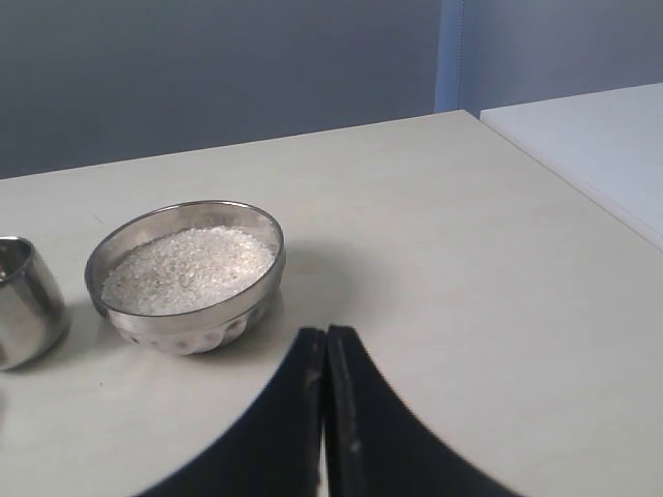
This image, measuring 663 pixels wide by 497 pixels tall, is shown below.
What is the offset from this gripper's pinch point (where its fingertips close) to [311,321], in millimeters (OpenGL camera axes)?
(-14, -40, -267)

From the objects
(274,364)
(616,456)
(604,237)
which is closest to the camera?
(616,456)

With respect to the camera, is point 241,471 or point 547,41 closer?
point 241,471

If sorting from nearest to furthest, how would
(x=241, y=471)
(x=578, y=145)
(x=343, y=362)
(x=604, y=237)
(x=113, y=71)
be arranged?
(x=241, y=471)
(x=343, y=362)
(x=604, y=237)
(x=578, y=145)
(x=113, y=71)

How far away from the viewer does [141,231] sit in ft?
1.31

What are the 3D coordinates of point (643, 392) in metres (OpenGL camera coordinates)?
(0.193, -0.102, -0.318)

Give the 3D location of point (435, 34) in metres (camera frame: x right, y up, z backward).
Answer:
(0.185, 0.338, -0.902)

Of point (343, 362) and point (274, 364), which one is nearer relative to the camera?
point (343, 362)

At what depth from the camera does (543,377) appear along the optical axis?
1.089 ft

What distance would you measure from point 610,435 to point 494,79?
31.18 inches

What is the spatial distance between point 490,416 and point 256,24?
674 mm

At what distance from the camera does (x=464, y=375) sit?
337 mm

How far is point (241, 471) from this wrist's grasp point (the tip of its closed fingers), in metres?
0.06

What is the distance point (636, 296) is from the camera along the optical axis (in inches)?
15.34

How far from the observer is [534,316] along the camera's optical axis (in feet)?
1.24

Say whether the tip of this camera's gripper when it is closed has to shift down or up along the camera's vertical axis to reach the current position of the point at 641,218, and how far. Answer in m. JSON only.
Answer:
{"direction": "up", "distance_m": 0.039}

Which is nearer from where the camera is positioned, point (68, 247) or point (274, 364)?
point (274, 364)

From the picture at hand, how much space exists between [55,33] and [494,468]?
759 mm

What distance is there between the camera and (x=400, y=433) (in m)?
0.07

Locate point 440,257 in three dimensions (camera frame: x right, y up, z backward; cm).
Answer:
(9.6, -2.6, -44.4)

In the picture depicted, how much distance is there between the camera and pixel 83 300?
0.42 meters

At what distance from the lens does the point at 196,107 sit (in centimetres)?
82.4

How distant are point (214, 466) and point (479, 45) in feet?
3.32

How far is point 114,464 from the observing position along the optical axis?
0.30m

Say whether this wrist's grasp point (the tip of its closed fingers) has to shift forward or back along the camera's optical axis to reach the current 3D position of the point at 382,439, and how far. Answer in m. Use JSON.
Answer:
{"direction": "back", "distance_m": 0.047}

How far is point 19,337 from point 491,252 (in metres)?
0.37

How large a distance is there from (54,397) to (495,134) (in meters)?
0.55
